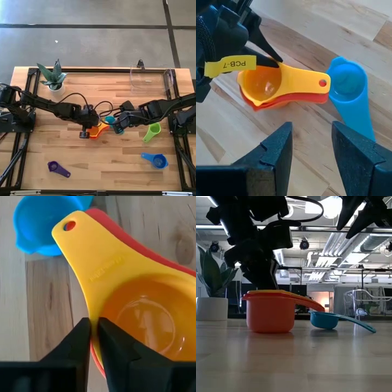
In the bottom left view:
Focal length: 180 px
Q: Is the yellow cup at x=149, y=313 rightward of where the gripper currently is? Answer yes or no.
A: yes
